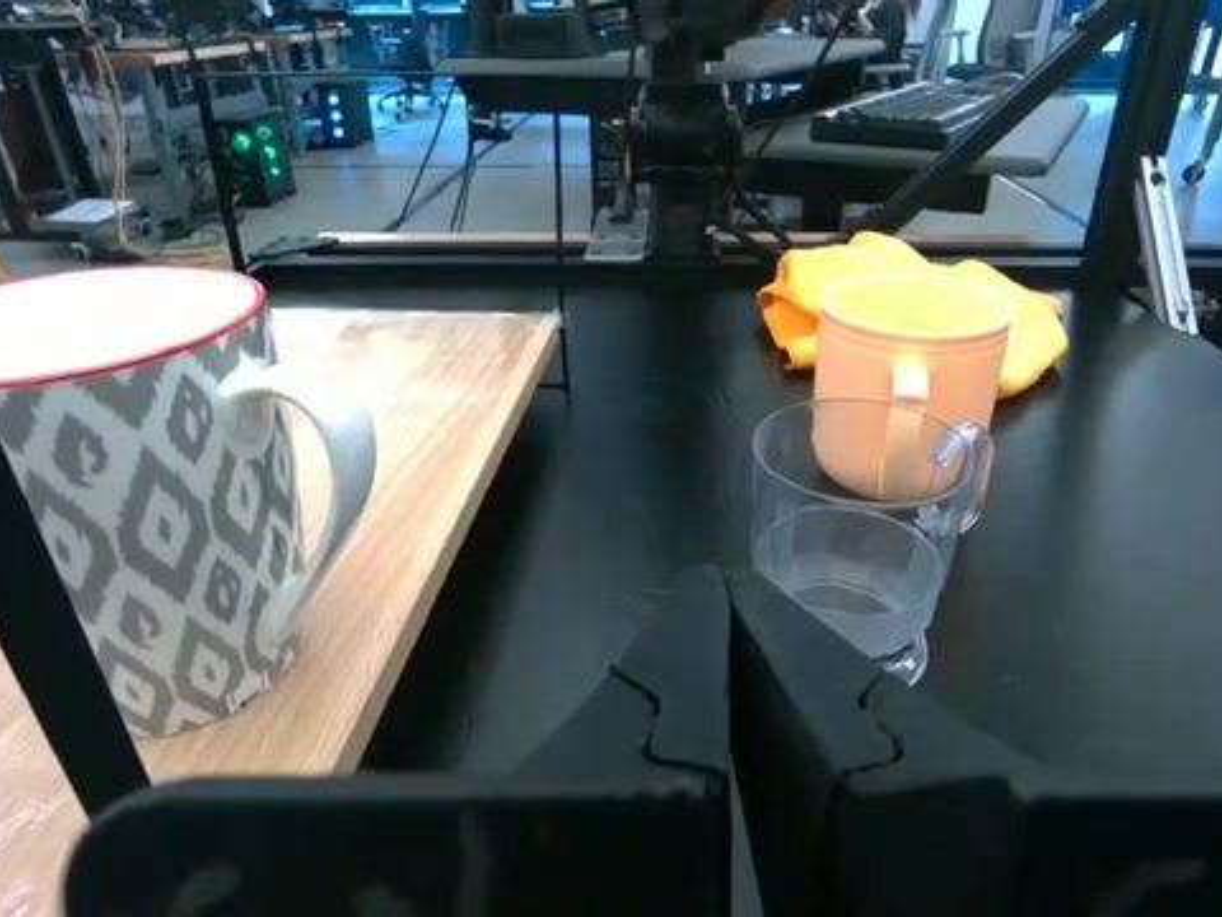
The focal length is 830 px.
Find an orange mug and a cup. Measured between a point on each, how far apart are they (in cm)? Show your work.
Orange mug: at (877, 457), depth ≈ 30.0 cm
Cup: at (849, 548), depth ≈ 26.4 cm
Gap across the image ≈ 3.5 cm
Depth gap = 30.0 - 26.4 = 3.6 cm
Distance = √(gap across the image² + depth gap²) = √(3.5² + 3.6²) = 5.0 cm
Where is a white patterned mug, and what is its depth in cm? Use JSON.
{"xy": [136, 383], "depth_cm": 16.8}
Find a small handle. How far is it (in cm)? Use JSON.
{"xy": [260, 383], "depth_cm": 18.5}
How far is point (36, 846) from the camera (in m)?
0.190
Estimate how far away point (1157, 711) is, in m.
0.279
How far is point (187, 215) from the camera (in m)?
4.386
